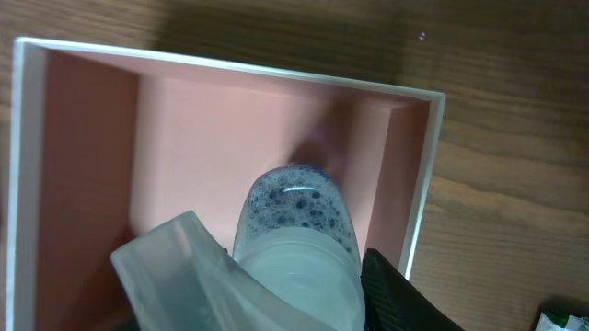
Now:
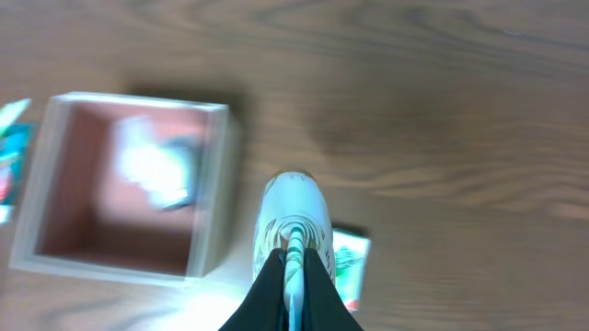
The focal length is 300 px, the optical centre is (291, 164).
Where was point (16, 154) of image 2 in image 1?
out of view
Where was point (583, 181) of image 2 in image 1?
out of view
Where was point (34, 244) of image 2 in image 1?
out of view
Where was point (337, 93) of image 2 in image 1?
out of view
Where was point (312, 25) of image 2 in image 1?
out of view
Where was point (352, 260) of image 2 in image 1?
out of view
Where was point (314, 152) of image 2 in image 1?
[535, 162]
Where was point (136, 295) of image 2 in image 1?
out of view
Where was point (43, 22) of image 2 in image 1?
out of view
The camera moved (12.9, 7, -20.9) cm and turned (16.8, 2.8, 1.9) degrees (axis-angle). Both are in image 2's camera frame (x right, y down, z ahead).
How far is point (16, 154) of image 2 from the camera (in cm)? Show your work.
In image 1: out of view, so can't triangulate
Estimated depth: about 42.8 cm
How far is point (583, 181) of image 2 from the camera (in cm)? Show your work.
In image 1: out of view, so can't triangulate
Estimated depth: about 38.9 cm
